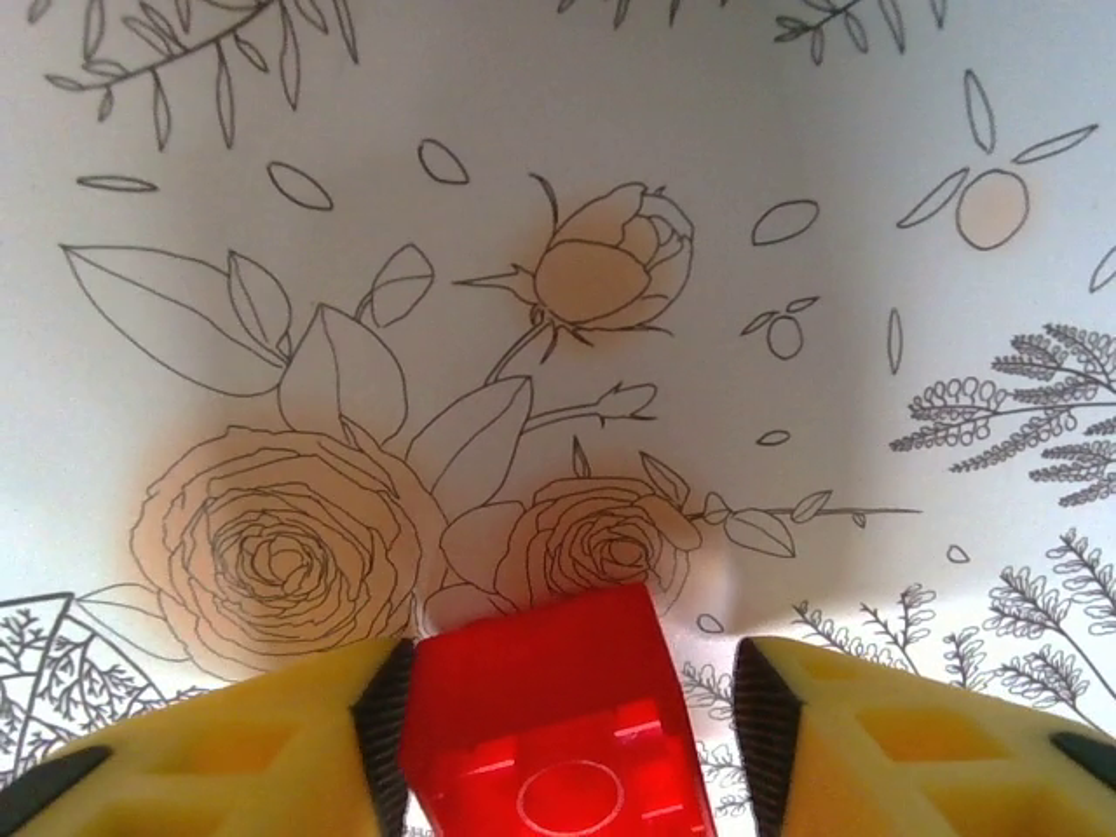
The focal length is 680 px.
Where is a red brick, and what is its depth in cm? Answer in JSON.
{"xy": [548, 741], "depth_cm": 7.3}
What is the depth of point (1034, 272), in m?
0.084
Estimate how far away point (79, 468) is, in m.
0.083
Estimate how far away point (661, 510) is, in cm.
9.2
